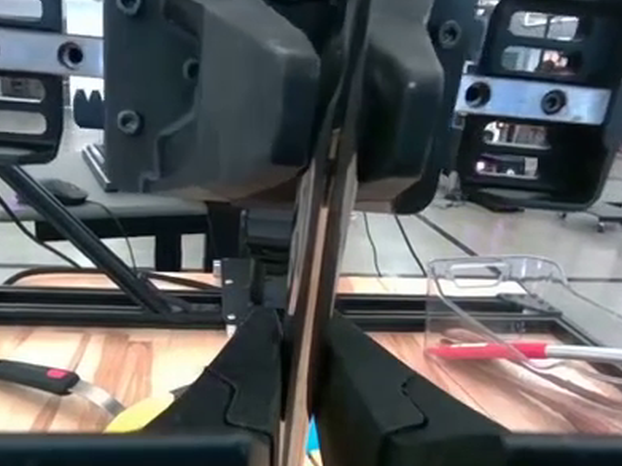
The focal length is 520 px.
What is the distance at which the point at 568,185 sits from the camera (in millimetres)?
160

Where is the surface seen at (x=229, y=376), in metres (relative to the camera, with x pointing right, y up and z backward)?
(-0.012, -0.020, -0.072)

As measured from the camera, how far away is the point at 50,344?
547 mm

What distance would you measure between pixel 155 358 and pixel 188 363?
0.122 ft

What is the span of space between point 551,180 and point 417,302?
1.900ft

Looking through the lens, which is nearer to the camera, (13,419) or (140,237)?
(13,419)

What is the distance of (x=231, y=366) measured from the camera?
0.247 ft

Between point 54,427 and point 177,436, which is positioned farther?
point 54,427

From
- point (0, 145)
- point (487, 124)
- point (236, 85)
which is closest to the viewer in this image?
point (236, 85)

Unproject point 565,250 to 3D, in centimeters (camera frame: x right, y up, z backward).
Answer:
(187.3, -13.2, -410.3)

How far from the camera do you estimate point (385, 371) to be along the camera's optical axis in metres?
0.076

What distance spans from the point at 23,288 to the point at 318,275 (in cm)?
66.3

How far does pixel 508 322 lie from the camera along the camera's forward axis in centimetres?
69.6

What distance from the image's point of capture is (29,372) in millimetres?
457

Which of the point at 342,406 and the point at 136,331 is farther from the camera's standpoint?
the point at 136,331

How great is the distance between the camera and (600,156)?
152 millimetres

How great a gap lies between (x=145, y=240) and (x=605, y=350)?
2.356ft

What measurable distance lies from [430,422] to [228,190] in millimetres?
46

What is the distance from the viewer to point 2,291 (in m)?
0.607

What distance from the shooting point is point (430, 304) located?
2.048 feet

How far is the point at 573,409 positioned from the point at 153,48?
53.9cm

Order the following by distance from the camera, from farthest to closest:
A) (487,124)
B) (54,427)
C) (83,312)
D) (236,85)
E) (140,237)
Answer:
(140,237) → (83,312) → (54,427) → (487,124) → (236,85)

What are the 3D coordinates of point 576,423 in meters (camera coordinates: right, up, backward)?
(0.244, -0.178, -0.510)
